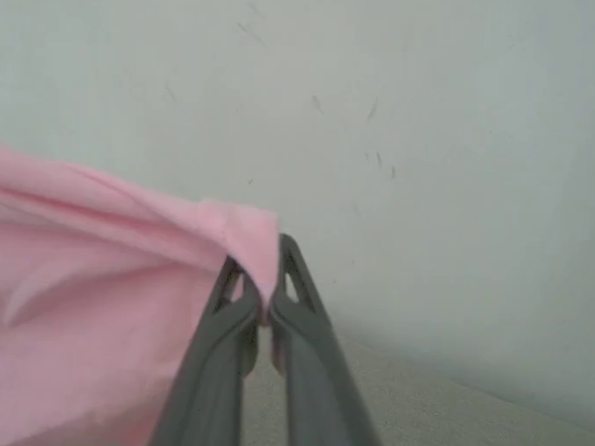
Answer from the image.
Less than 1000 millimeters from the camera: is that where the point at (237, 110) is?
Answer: Yes
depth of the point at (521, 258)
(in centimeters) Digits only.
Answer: 48.2
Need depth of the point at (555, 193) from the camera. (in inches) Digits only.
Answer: 16.7
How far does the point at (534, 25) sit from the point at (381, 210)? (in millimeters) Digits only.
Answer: 242
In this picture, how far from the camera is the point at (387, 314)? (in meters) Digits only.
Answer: 0.621
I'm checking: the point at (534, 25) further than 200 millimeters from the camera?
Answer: Yes
